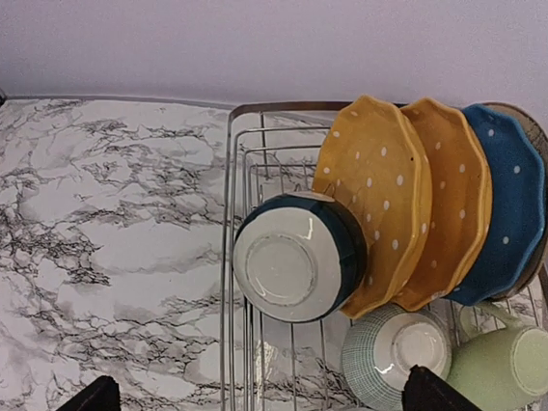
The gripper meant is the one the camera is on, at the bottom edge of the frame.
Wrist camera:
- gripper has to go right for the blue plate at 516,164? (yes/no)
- Yes.
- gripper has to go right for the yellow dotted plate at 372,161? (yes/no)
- Yes.
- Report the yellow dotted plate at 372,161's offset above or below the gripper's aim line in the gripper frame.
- Up by 0.8 inches.
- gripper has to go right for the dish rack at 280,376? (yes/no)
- Yes.
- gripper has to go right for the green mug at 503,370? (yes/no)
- Yes.
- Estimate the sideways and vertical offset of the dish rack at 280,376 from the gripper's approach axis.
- Right by 0.9 inches, then down by 7.3 inches.
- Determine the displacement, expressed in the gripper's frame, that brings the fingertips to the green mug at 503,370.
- Right by 7.5 inches, then down by 3.8 inches, then forward by 2.5 inches.
